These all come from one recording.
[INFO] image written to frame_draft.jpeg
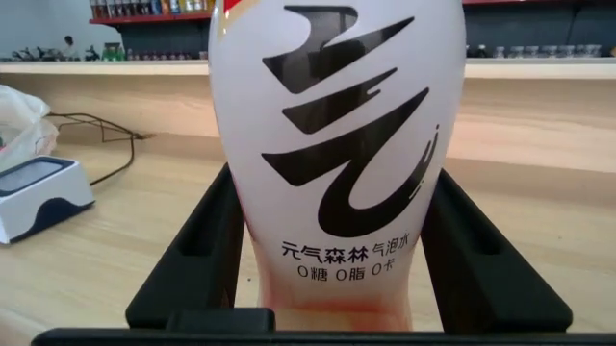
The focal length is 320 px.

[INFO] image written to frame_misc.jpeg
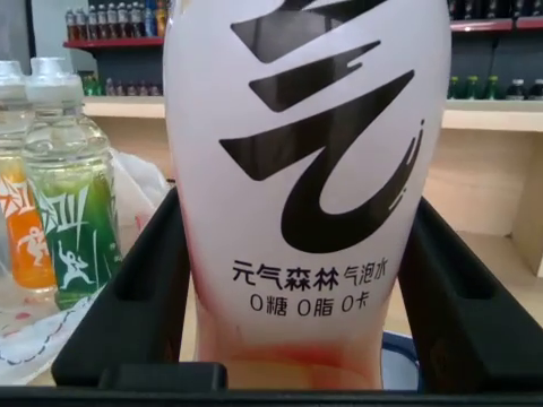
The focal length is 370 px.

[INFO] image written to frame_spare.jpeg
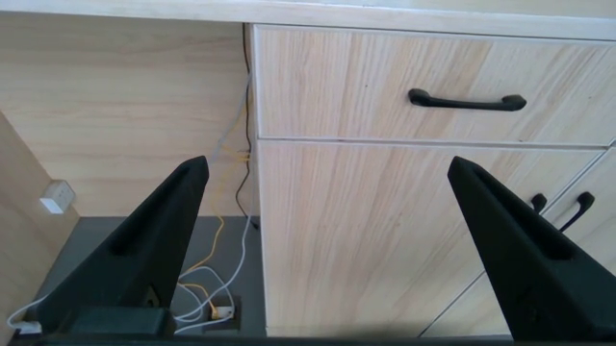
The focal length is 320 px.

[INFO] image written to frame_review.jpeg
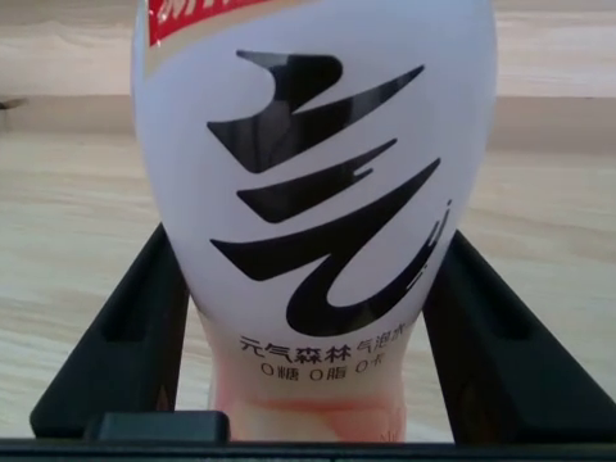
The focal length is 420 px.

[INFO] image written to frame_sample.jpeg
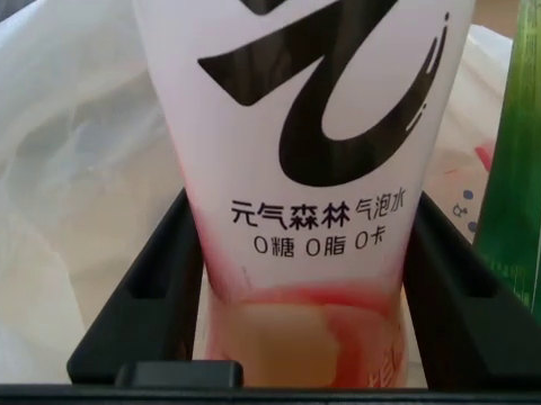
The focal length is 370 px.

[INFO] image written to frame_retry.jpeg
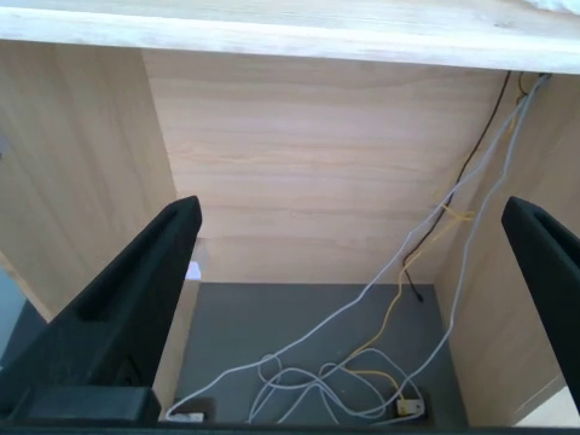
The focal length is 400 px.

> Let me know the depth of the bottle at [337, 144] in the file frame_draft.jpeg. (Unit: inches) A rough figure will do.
3
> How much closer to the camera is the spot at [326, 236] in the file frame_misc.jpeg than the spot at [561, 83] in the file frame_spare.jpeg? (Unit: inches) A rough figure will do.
10
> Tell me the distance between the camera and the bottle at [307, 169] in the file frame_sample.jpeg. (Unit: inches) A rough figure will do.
3
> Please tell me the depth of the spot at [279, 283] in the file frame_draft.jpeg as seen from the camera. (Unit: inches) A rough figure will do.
4
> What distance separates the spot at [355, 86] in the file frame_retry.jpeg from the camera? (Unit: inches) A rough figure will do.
30
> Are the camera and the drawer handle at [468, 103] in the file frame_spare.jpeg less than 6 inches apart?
no
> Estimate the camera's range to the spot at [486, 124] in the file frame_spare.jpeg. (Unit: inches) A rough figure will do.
15
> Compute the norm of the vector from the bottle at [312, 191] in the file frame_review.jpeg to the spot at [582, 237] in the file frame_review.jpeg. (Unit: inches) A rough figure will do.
10
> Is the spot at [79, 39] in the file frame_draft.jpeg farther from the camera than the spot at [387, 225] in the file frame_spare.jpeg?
yes
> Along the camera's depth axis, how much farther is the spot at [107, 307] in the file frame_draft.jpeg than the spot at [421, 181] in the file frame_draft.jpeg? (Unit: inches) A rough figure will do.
8
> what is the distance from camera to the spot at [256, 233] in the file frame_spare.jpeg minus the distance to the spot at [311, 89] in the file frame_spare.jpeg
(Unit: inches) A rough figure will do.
33
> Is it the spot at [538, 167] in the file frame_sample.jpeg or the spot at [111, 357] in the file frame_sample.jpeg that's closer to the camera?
spot at [111, 357] in the file frame_sample.jpeg
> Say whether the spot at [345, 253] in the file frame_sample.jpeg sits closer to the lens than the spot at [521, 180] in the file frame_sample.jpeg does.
yes
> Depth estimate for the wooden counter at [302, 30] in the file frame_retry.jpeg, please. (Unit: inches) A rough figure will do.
9
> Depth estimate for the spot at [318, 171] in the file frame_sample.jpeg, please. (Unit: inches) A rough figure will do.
3
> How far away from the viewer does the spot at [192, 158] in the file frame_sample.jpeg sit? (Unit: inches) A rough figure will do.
3
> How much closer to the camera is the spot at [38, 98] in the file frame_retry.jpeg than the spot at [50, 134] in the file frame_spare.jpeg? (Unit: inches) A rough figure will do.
18
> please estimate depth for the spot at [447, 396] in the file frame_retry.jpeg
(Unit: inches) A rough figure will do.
39
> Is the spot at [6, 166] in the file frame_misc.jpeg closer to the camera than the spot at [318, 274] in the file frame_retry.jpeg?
yes
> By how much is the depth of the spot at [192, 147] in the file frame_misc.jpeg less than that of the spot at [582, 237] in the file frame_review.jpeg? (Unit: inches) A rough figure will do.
8
